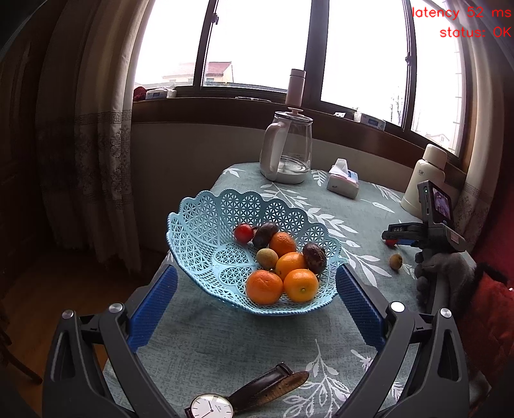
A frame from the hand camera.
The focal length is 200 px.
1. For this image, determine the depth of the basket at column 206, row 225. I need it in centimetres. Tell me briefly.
Its depth is about 26.7 cm.
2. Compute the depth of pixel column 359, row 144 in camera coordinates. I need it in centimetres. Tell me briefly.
I'd estimate 71.1 cm.
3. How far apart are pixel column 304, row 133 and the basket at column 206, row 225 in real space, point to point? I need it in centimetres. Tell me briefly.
38.9 cm
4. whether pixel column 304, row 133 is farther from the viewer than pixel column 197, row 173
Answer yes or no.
no
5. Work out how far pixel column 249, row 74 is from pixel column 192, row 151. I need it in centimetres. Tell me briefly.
45.5 cm
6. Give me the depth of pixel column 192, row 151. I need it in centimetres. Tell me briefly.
About 79.7 cm.
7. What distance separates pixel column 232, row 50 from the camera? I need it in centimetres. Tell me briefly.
It's roughly 70.9 cm from the lens.
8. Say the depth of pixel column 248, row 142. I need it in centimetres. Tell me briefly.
Its depth is about 76.1 cm.
